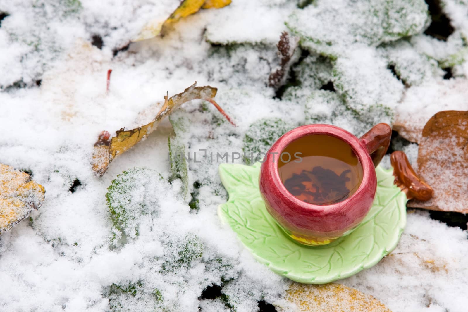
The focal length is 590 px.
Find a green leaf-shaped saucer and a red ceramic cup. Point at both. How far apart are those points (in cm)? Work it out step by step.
Green leaf-shaped saucer: pixel (308, 257), depth ≈ 43.7 cm
Red ceramic cup: pixel (325, 215), depth ≈ 39.9 cm
Difference across the image ≈ 3.5 cm
Depth difference = 43.7 - 39.9 = 3.8 cm
Straight-line distance = √(difference across the image² + depth difference²) = √(3.5² + 3.8²) = 5.2 cm
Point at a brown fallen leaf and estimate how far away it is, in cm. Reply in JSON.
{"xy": [142, 132], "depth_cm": 45.3}
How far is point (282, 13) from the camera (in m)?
0.531
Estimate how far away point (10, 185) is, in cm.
42.8
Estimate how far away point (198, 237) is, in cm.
43.6
